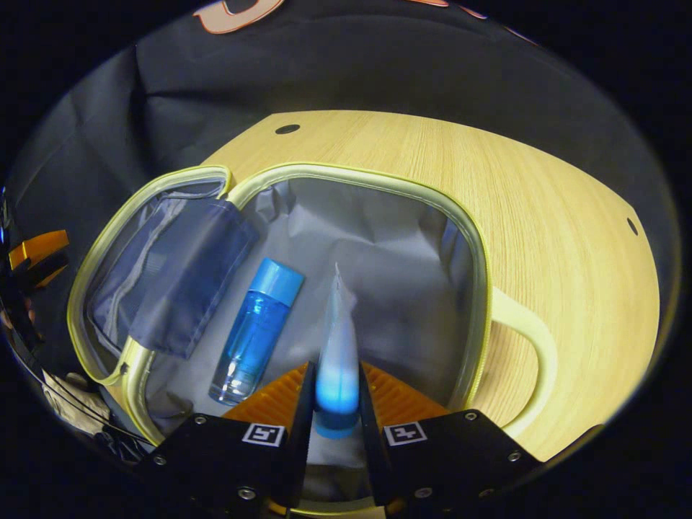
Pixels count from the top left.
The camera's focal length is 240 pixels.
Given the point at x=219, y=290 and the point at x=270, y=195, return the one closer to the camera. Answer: point at x=219, y=290
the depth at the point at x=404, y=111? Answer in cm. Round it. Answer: 37
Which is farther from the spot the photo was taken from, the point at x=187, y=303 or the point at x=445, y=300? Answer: point at x=445, y=300
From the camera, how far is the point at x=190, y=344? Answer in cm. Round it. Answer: 16
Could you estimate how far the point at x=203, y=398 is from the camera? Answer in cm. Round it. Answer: 15
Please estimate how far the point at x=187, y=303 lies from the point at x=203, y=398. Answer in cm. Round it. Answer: 11
